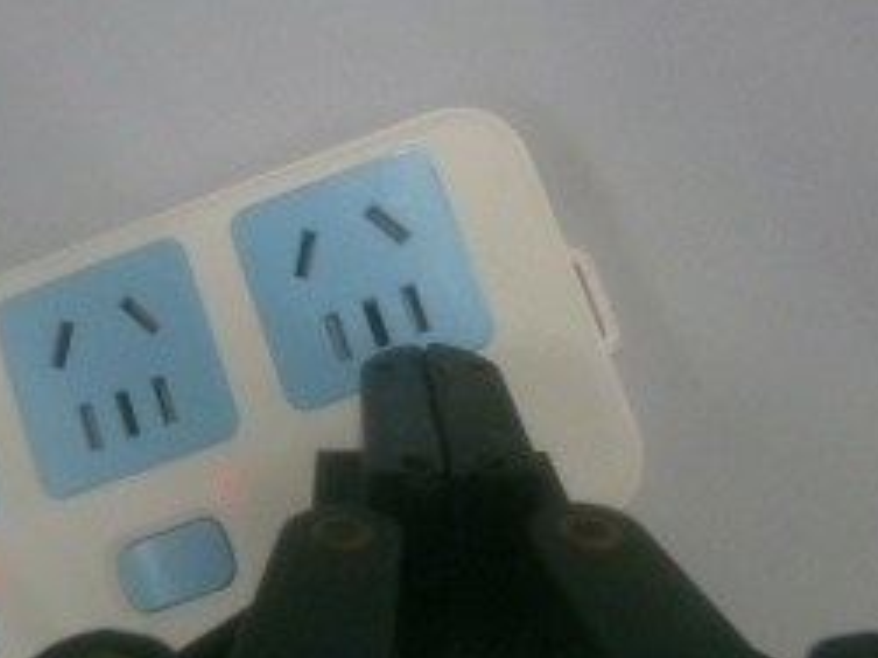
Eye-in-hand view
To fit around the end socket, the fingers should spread 34 mm.
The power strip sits 120 mm from the camera.
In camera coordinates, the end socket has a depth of 120 mm.
